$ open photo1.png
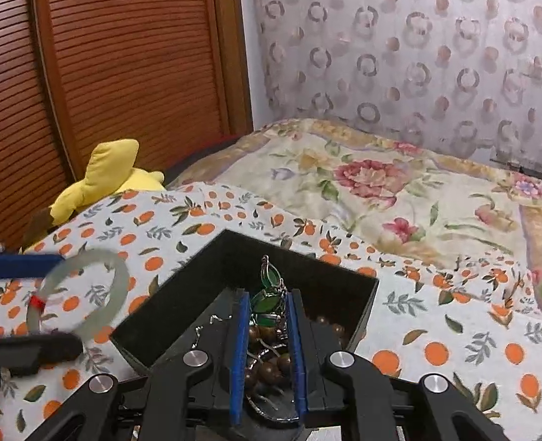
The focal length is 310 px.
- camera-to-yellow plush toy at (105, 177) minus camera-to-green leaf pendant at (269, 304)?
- 44.1 cm
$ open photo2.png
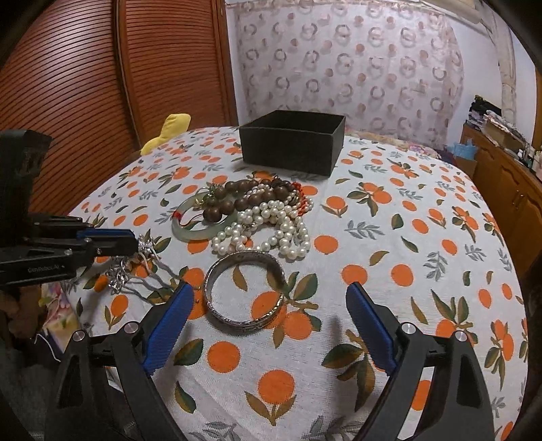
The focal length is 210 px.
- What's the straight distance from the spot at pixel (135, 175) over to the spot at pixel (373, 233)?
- 39.1 cm
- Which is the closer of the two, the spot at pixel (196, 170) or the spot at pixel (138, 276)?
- the spot at pixel (138, 276)
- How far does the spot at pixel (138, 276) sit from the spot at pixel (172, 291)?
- 4.4 cm
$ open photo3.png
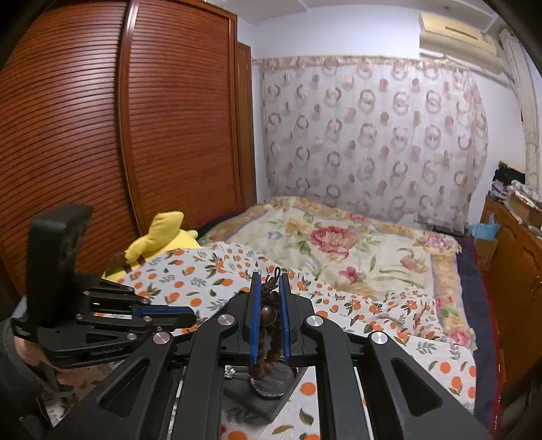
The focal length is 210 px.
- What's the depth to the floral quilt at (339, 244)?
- 100.9 cm
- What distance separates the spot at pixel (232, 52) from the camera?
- 93.5 cm
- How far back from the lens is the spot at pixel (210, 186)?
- 113.7 cm
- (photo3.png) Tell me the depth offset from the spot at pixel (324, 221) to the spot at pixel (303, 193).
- 93.0 cm
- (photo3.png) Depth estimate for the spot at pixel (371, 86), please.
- 137.7 cm
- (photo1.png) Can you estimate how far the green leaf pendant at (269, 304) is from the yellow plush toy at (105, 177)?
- 56.9 cm
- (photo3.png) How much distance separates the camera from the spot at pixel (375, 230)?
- 110.9 cm
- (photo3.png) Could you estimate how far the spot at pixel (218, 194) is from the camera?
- 121.2 cm
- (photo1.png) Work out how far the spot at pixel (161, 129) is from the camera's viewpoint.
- 100.6 cm
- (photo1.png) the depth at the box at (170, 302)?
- 20.7 cm
